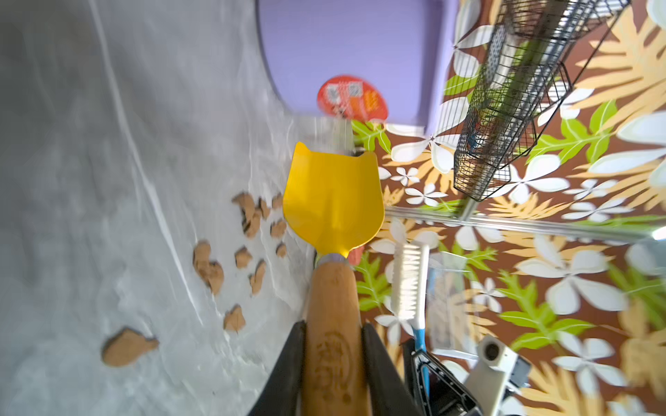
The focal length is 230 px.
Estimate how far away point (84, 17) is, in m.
0.122
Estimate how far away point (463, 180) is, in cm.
73.5
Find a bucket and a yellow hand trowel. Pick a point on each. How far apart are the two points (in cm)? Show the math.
Bucket: pixel (357, 58), depth ≈ 20.4 cm
Yellow hand trowel: pixel (334, 202), depth ≈ 16.0 cm
Difference in the image plane ≈ 12.1 cm
Depth difference = 20.4 - 16.0 = 4.4 cm
Distance = √(difference in the image plane² + depth difference²) = √(12.1² + 4.4²) = 12.9 cm
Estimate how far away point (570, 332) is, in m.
0.685
